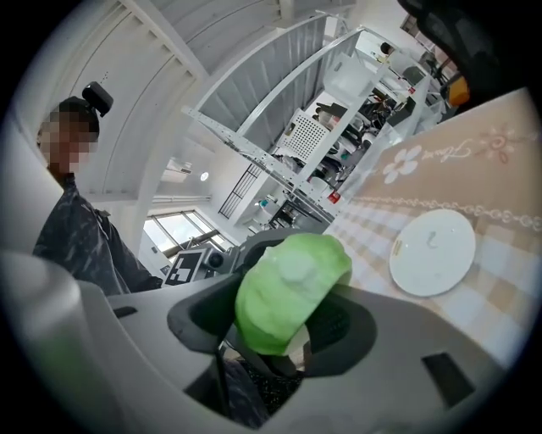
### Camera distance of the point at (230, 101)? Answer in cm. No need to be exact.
Around 83 centimeters.

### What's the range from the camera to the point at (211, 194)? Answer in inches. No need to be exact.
Around 269 inches.

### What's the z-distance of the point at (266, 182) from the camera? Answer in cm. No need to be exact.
Around 641 centimeters.

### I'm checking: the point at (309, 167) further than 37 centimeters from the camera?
Yes.

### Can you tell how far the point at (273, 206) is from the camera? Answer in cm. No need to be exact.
Around 251 centimeters.

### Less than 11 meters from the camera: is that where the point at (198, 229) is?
Yes.

